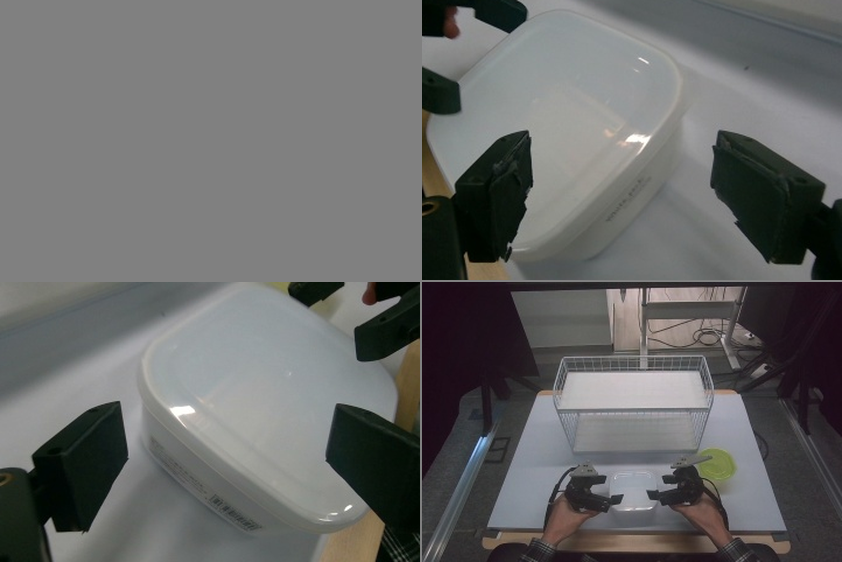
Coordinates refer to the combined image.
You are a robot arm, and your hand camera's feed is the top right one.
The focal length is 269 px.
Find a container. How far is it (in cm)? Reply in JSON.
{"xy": [572, 108], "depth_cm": 12.9}
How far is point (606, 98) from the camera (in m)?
0.125
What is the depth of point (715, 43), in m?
0.196
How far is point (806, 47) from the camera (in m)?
0.170
